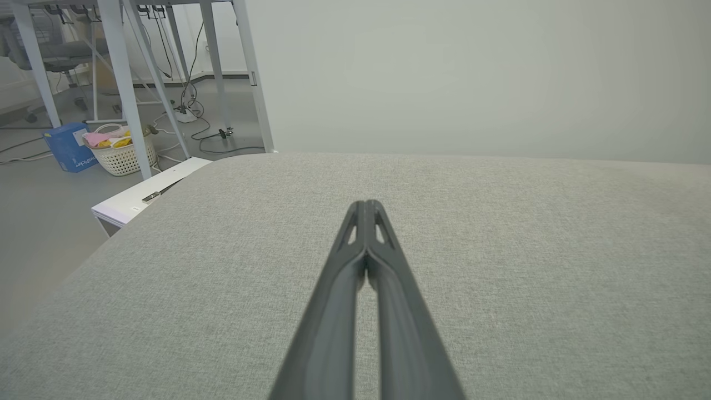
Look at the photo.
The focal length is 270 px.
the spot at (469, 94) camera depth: 61.2 cm
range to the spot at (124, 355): 20.1 cm
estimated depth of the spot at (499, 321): 21.0 cm
